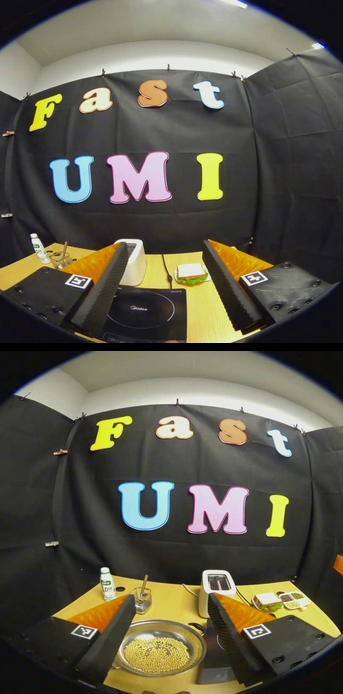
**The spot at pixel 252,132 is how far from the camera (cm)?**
roughly 101 cm

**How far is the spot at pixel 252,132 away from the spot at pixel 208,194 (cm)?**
roughly 63 cm

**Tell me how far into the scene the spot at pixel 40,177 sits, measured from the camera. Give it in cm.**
roughly 78 cm

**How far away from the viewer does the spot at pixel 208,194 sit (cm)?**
roughly 93 cm

